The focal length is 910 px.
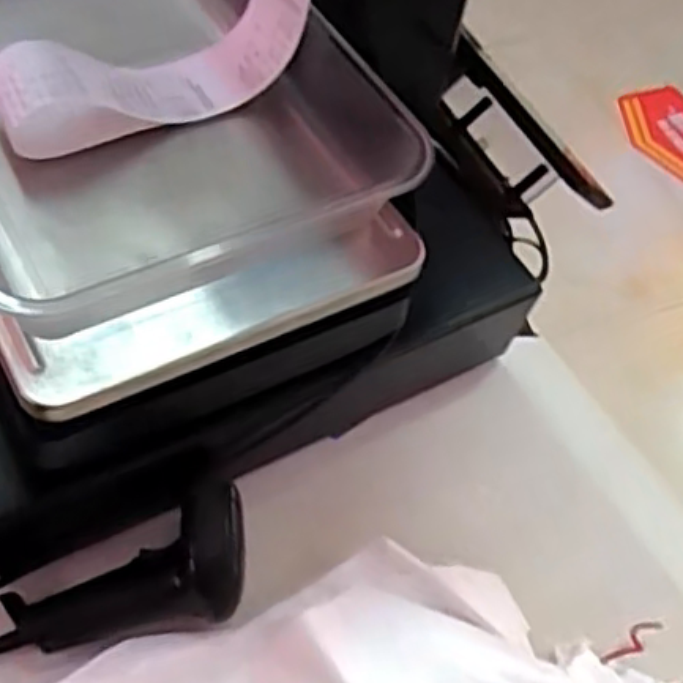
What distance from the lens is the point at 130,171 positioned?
1.807 ft

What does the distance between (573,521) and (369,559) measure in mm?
147

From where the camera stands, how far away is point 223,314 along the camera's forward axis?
0.502 meters

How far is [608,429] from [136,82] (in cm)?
53.4

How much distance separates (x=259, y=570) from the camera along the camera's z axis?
60.1 centimetres

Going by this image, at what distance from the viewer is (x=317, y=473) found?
0.650 m

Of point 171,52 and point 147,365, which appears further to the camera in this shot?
point 171,52

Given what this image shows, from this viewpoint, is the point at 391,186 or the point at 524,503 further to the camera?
the point at 524,503

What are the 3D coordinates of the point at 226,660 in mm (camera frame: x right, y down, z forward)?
(-70, 191, 553)

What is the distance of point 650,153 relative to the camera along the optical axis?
183.8 centimetres

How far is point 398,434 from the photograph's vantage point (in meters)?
0.679

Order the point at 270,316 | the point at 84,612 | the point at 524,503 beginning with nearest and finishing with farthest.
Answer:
the point at 270,316
the point at 84,612
the point at 524,503

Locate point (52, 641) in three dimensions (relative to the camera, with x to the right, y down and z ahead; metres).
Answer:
(-0.177, 0.184, 0.550)

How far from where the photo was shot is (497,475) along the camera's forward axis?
0.666m

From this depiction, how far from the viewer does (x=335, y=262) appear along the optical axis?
0.536m

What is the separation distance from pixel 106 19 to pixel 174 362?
0.280 m

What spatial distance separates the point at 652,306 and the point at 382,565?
1166mm

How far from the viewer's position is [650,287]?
1.646 m

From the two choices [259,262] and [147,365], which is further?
[259,262]

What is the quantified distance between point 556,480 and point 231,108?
34.5 cm

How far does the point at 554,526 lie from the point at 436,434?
0.101 m

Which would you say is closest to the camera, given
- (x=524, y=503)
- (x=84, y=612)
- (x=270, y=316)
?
(x=270, y=316)

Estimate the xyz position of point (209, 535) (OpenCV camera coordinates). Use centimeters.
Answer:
(-8.4, 12.1, 56.8)
